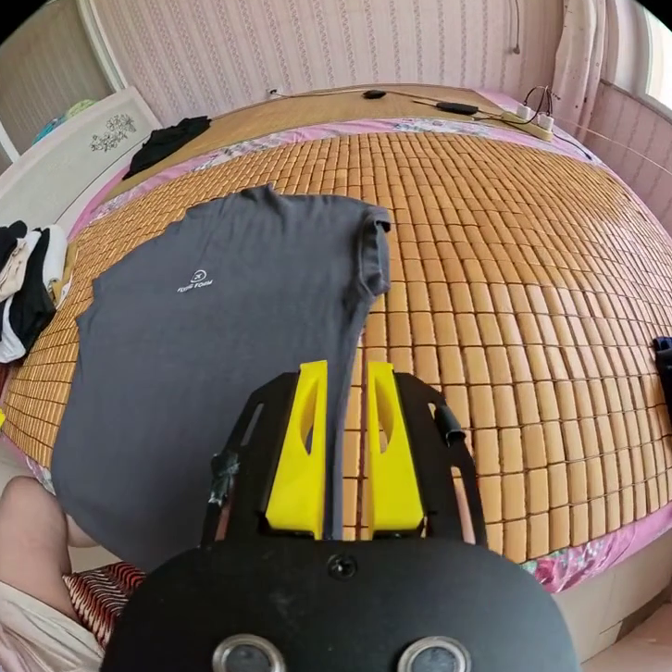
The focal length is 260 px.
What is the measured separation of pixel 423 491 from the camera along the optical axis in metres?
0.059

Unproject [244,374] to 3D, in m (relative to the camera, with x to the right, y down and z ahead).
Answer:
(-0.094, 0.038, 0.255)

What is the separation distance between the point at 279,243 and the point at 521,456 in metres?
0.386

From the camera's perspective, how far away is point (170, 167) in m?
0.787

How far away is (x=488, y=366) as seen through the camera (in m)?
0.220

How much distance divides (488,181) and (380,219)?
26.6cm

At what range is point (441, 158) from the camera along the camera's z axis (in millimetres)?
449

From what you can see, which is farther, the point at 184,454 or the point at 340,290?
the point at 340,290

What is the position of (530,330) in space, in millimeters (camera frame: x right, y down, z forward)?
(207, -10, 230)

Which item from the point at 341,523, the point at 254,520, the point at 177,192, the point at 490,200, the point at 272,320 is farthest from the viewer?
the point at 177,192

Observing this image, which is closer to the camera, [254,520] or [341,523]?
[254,520]

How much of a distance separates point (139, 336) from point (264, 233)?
243 mm

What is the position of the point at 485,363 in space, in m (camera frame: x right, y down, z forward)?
(0.142, 0.023, 0.221)

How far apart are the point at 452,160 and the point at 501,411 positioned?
510 millimetres

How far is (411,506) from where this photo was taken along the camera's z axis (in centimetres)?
5.5

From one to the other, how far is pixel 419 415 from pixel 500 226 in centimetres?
36.9

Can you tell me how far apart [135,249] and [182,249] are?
172mm

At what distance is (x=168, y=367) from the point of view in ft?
0.913

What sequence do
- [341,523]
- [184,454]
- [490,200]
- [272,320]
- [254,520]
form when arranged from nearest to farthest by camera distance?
1. [254,520]
2. [341,523]
3. [184,454]
4. [272,320]
5. [490,200]

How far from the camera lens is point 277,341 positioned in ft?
0.883

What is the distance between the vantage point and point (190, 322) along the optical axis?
1.021ft

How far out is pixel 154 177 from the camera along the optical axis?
0.780 metres

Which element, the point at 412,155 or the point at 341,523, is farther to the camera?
the point at 412,155
